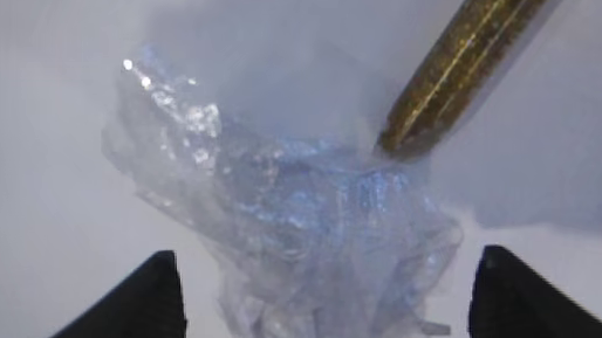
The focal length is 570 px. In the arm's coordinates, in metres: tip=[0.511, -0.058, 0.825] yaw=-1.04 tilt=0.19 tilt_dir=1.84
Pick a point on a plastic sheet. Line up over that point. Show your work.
Plastic sheet: at (292, 260)
Spot straight below the gripper: (344, 194)
Gap right in the picture: about -0.015 m
Gap up in the picture: about -0.021 m
Picture right, in the arm's axes = (cos(yaw), sin(yaw)) = (cos(-1.04), sin(-1.04)) = (0.506, -0.862)
Picture up, in the arm's axes = (-sin(yaw), cos(yaw)) = (0.862, 0.506)
Move = gap right * picture right + gap up * picture up = -0.015 * (0.506, -0.862) + (-0.021) * (0.862, 0.506) = (-0.026, 0.002) m
Goal = tip + move = (0.511, -0.058) + (-0.026, 0.002) = (0.485, -0.056) m
Distance to move = sqrt((-0.026)^2 + 0.002^2) = 0.026 m
Lined up already (within 0.02 m)? 0.026 >= 0.02, so no
